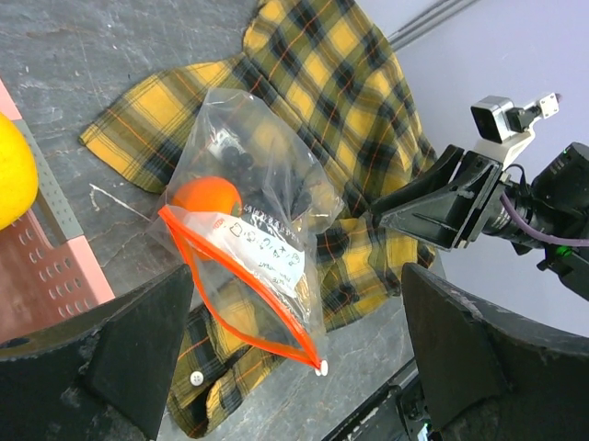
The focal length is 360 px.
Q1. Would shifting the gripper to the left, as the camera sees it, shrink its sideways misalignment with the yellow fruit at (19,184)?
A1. yes

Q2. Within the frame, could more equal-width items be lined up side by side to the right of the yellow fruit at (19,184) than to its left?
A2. yes

